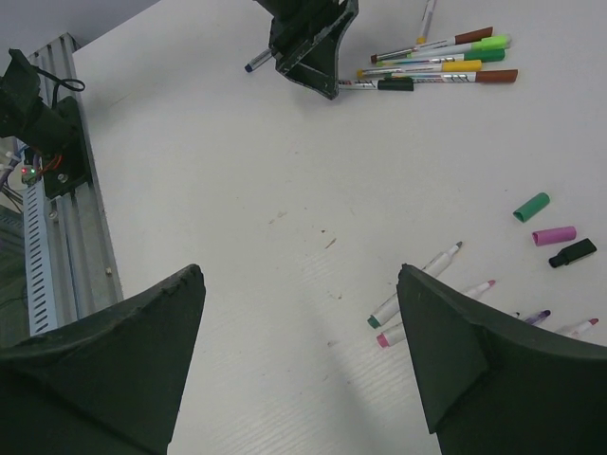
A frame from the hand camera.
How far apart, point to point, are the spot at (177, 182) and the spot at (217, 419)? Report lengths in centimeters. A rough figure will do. 28 centimeters.
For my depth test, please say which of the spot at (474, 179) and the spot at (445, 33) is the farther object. The spot at (445, 33).
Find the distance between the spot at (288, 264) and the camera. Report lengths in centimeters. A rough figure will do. 38 centimeters.
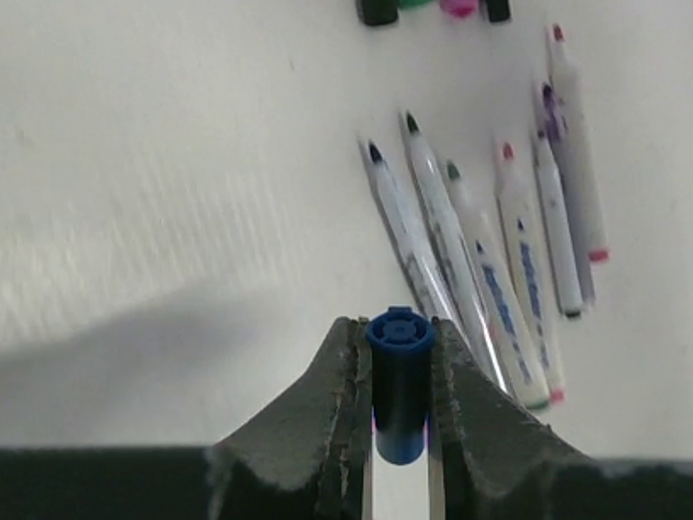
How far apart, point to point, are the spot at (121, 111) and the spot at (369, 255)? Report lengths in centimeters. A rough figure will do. 9 centimeters.
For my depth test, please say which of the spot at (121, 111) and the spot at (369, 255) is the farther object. The spot at (369, 255).
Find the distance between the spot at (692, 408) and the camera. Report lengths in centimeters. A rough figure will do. 42 centimeters.
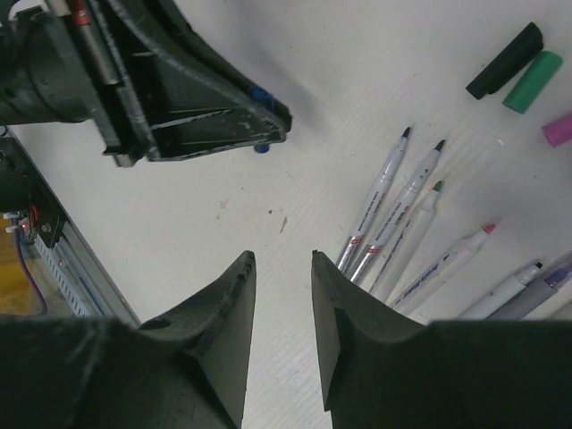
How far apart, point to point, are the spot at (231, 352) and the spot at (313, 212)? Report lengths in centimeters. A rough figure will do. 20 centimeters.
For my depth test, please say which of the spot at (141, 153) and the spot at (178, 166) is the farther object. The spot at (178, 166).
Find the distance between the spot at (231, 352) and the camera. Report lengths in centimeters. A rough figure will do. 8 centimeters.
